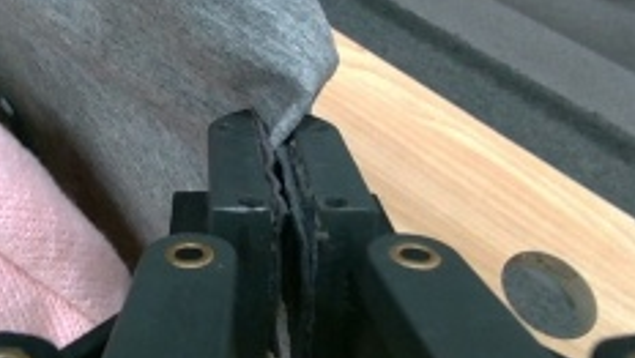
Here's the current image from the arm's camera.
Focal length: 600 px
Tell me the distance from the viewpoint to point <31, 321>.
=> around 4.7 inches
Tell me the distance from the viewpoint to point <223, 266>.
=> around 2.6 inches
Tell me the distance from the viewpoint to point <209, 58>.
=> around 4.0 inches
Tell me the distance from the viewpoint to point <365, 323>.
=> around 3.0 inches
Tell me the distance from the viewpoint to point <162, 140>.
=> around 4.9 inches
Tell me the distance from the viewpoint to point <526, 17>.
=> around 58.8 inches
